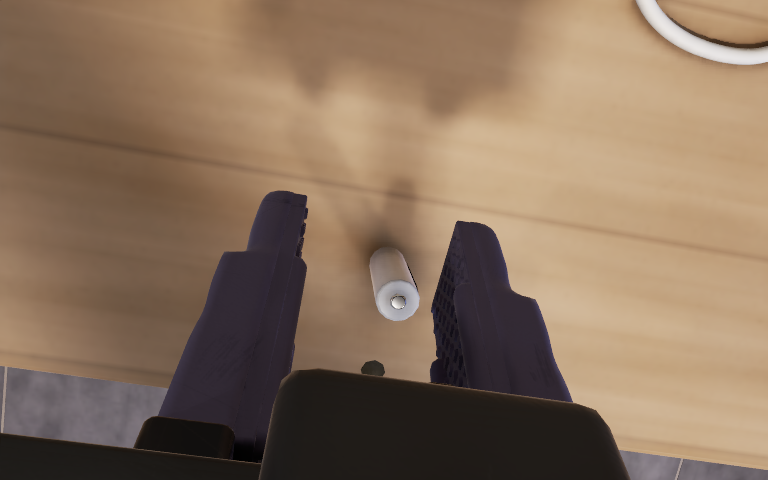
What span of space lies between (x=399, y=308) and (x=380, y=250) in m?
0.047

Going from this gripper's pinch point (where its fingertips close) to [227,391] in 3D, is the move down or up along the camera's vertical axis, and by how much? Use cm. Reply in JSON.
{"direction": "down", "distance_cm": 1.9}

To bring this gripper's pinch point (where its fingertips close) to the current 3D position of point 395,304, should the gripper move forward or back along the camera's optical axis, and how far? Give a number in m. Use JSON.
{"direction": "forward", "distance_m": 0.039}

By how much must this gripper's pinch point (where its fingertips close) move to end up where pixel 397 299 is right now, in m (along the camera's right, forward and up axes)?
(0.007, 0.038, -0.016)

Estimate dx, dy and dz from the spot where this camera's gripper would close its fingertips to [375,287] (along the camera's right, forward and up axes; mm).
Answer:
(0, 47, -13)

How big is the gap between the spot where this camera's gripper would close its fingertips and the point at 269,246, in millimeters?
38

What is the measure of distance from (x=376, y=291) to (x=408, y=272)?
1.9cm

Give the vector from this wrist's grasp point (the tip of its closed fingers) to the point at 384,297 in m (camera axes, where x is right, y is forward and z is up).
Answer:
(0.003, 0.039, -0.015)

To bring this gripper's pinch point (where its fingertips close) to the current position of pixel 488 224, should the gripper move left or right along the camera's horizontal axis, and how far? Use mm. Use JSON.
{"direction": "right", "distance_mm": 45}

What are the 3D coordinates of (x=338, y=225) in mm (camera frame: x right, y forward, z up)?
(-18, 241, 6)

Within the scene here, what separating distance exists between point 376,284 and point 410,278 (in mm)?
12

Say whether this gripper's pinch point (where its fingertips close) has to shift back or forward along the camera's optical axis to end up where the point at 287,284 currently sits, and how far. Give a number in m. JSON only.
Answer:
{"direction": "back", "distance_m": 0.041}

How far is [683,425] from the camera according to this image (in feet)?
0.888

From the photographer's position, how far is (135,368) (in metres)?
0.248

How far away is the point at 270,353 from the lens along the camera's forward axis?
3.96 inches

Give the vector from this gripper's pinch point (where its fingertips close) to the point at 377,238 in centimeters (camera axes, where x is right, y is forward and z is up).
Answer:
(0.0, 8.5, 0.4)

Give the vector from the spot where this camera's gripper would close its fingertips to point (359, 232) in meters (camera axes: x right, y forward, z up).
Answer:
(-0.007, 0.084, 0.006)

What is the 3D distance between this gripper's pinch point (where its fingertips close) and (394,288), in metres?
0.041

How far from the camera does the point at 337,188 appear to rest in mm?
238

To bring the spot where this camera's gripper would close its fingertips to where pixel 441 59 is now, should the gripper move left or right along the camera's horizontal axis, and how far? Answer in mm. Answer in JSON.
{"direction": "right", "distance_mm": 24}
